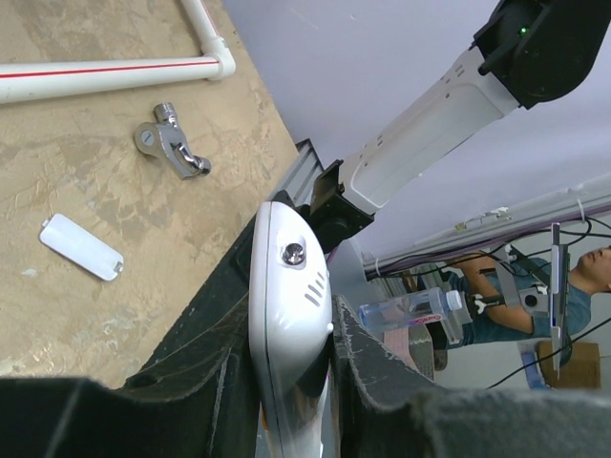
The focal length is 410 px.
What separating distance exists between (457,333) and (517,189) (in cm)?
80.2

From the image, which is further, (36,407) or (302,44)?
(302,44)

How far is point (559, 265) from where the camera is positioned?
62.9 centimetres

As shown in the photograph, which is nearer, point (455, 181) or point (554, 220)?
point (554, 220)

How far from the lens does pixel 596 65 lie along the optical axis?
2.123ft

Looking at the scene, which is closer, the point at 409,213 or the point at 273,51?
the point at 273,51

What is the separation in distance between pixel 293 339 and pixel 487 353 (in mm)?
3008

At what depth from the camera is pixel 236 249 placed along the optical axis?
486 millimetres

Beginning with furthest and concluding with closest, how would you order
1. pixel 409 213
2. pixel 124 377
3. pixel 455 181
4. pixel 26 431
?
pixel 409 213
pixel 455 181
pixel 124 377
pixel 26 431

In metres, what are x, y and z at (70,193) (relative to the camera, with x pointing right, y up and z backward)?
(-0.180, 0.027, -0.318)

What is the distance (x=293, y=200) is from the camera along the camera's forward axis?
2.179 ft

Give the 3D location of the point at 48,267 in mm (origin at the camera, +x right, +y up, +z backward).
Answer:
(-177, -27, -286)

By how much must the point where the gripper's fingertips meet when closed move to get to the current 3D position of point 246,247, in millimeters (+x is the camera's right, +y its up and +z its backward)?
(-68, 3, -352)

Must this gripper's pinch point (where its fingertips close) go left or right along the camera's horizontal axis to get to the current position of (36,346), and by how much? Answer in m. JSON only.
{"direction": "left", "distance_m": 0.169}

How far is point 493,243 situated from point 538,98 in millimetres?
476

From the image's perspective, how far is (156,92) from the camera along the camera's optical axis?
1.456ft

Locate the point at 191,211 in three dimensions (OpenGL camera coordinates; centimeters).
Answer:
(-12.0, 1.8, -43.6)

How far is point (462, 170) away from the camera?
783 mm

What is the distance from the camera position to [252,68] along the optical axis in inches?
26.67

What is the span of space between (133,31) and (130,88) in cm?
9.2

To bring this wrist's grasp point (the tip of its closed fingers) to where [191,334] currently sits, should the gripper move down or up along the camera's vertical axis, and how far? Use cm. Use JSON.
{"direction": "down", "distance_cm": 7.3}

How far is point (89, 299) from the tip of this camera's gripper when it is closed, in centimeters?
22.3

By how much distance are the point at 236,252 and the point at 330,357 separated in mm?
392

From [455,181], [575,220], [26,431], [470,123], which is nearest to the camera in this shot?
[26,431]

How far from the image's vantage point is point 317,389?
0.10 metres

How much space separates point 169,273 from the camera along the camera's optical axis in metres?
0.38

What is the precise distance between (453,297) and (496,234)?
0.17 m
